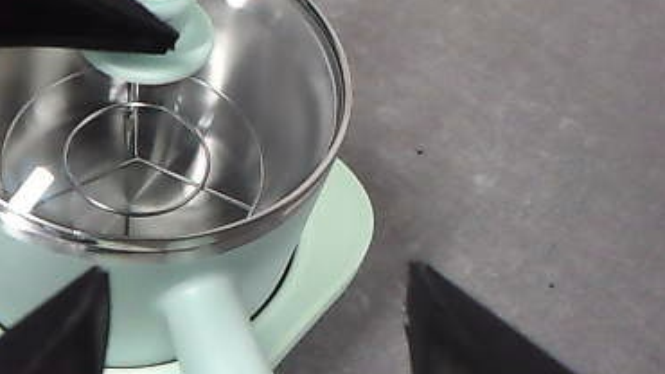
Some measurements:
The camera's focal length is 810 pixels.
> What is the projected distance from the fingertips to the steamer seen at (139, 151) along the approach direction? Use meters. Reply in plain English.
Measured along the approach axis, the fingertips are short of the steamer seen at (139, 151) by 0.206m.
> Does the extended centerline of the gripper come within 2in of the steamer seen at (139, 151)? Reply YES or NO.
NO
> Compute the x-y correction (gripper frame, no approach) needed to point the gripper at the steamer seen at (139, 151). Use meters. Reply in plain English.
The alignment correction needed for the steamer seen at (139, 151) in the gripper's own frame is 0.050m to the left and 0.073m down.
